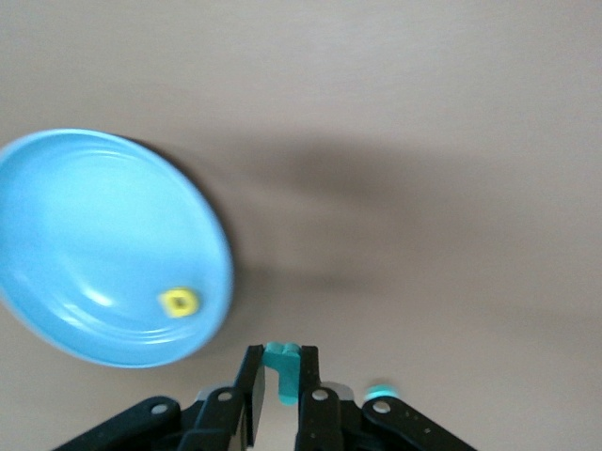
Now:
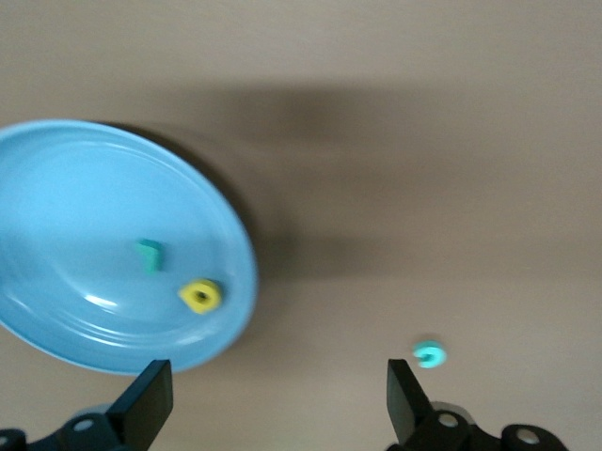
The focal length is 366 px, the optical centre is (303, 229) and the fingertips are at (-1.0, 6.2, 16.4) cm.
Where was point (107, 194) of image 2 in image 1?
[118, 198]
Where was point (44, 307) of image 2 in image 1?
[43, 287]
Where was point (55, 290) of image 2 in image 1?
[56, 274]
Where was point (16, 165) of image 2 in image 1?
[48, 160]
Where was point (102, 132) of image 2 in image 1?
[124, 146]
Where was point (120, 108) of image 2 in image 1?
[142, 129]
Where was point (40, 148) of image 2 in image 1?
[70, 150]
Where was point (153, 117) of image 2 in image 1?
[169, 141]
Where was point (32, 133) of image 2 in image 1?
[66, 137]
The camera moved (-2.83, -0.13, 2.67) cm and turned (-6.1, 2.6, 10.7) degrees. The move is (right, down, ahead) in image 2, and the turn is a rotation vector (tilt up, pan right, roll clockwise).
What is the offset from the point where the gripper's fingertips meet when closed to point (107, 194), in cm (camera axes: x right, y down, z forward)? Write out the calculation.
Same point in image 1: (118, 198)
Lens distortion: small
Without the rotation = (118, 198) rotated by (6.1, -2.6, -10.7) degrees = (88, 195)
Disparity in x = 88 - 107 = -19 px
Pixels from centre = 88 - 303 = -215 px
Depth = (focal length * move right - pixels from centre * move ahead) / disparity = (366 * (-2.83) - (-215) * 2.67) / (-19) = (-1035.78 - (-574.05)) / (-19) = -461.73 / (-19) = 24.3 cm
Right of the camera ≈ -13.2 cm
Down from the camera ≈ -2.3 cm
Offset = (right, down, depth) - fingertips = (-13.2, -2.3, 24.3) - (-1.0, 6.2, 16.4) = (-12.2, -8.5, 7.9) cm
Between the fingers? no
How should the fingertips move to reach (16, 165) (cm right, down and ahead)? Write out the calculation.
Same point in image 1: (48, 160)
Lens distortion: small, but the parallax is too slight for a reliable depth
Depth ≈ 22.4 cm
Right of the camera ≈ -17.8 cm
Down from the camera ≈ -4.0 cm
Offset = (right, down, depth) - fingertips = (-17.8, -4.0, 22.4) - (-1.0, 6.2, 16.4) = (-16.8, -10.2, 6.0) cm
Between the fingers? no
